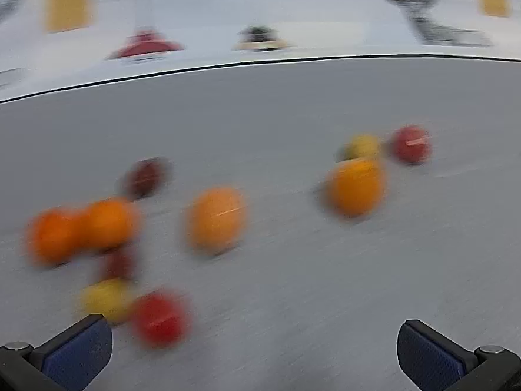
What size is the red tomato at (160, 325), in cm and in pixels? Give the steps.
Actual size ≈ 2.9 cm
Edges: (150, 293), (168, 347)
Size in pixels = √((168 − 150)² + (347 − 293)²) = 57 px
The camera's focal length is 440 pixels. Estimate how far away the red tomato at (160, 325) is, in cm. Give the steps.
Depth = focal length × actual size ÷ size in pixels = 440 × 2.9 ÷ 57 = 22.4 cm
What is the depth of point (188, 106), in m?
0.385
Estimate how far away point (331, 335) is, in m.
0.223
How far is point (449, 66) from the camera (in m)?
0.455
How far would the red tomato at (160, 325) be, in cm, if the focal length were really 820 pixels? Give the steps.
Depth = focal length × actual size ÷ size in pixels = 820 × 2.9 ÷ 57 = 41.7 cm
